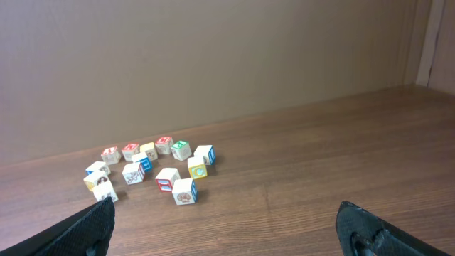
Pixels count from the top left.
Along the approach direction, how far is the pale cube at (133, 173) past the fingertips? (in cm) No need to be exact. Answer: 30 centimetres
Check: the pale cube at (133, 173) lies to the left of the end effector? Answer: yep
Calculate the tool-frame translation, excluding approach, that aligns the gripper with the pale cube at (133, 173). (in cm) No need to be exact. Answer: left 18 centimetres, down 20 centimetres
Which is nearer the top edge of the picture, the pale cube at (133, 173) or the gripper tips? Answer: the pale cube at (133, 173)
